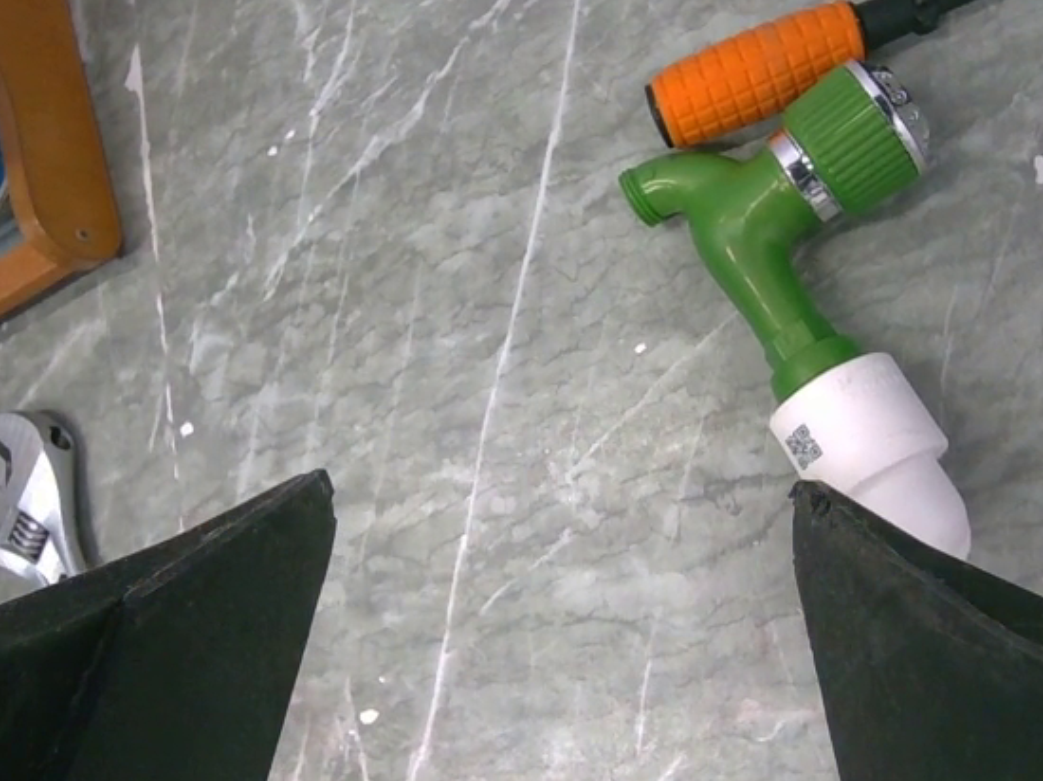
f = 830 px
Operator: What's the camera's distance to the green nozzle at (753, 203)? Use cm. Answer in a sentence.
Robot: Along the camera's viewing axis, the green nozzle at (753, 203) is 23.7 cm out.
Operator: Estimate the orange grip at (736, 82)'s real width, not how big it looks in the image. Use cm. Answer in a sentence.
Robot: The orange grip at (736, 82) is approximately 2.4 cm in width.
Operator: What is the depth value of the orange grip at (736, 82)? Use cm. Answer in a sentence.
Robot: The orange grip at (736, 82) appears at a camera distance of 24.3 cm.
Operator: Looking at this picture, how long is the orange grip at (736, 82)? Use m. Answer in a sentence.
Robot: Tip to tip, the orange grip at (736, 82) measures about 0.064 m.
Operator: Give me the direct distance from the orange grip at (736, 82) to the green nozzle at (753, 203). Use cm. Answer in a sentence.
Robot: A straight line from the orange grip at (736, 82) to the green nozzle at (753, 203) would be 3.8 cm long.
